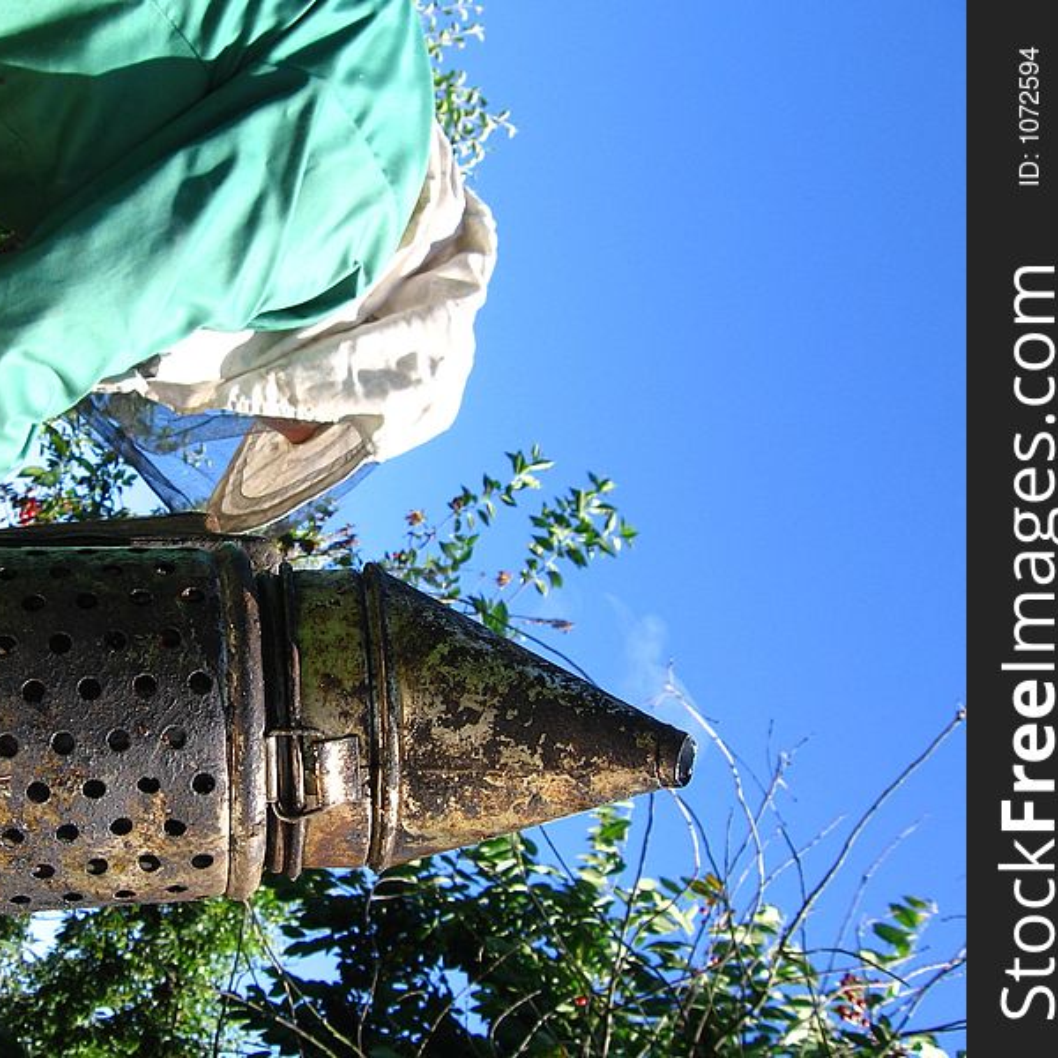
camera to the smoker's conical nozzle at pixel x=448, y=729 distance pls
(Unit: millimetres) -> 579
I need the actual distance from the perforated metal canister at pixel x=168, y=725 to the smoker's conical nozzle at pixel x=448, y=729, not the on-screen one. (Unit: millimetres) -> 75
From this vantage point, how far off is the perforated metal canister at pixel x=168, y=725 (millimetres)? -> 566
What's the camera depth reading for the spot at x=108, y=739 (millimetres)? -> 563
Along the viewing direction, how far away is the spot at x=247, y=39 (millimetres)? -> 703
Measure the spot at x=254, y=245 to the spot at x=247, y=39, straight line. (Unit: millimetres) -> 76
